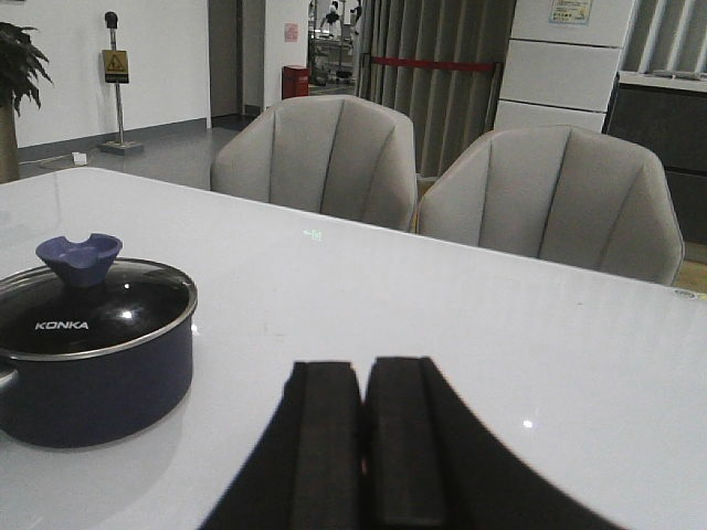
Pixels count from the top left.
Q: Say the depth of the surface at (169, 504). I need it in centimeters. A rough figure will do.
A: 38 cm
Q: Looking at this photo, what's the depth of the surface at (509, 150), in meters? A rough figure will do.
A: 1.15 m
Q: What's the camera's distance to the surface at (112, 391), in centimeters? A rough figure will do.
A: 40 cm
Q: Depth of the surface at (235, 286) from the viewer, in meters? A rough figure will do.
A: 0.70 m
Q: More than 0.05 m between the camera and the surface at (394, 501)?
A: Yes
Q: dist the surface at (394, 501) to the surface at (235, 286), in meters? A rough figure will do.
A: 0.64 m
